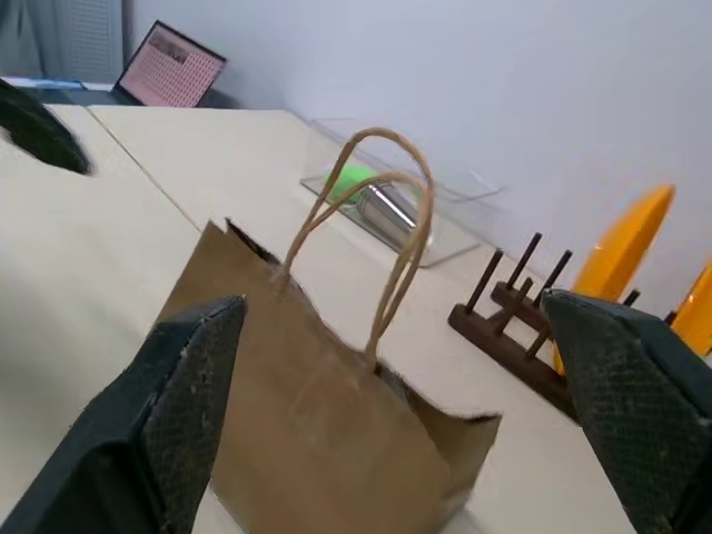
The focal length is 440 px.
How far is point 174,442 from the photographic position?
0.213 feet

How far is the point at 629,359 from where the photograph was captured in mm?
71

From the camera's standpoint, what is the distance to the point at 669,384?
0.063m

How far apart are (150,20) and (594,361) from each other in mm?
1353

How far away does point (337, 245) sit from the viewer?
0.513 meters

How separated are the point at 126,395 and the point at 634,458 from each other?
8.1 cm

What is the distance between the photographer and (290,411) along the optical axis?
0.662 ft

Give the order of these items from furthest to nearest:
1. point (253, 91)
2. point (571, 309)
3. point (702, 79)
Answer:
point (253, 91) → point (702, 79) → point (571, 309)

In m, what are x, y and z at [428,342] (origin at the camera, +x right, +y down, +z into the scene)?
(0.075, 0.072, 0.416)

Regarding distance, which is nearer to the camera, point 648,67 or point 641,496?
point 641,496

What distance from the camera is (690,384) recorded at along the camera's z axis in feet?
0.204

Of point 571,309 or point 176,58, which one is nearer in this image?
point 571,309

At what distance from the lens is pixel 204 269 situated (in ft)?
0.771

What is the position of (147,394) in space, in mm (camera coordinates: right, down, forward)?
(-29, 18, 61)

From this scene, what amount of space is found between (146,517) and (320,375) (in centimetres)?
13.4

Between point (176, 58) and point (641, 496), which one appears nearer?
point (641, 496)

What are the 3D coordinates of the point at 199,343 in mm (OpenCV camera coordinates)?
(-26, 13, 75)

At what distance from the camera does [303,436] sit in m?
0.198

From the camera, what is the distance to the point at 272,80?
0.883 metres

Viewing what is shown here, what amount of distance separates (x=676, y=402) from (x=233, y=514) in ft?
0.745

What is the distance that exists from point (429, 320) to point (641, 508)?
0.376 m

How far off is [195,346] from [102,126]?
64.1 cm

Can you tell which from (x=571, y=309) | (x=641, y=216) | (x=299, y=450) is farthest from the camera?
(x=641, y=216)
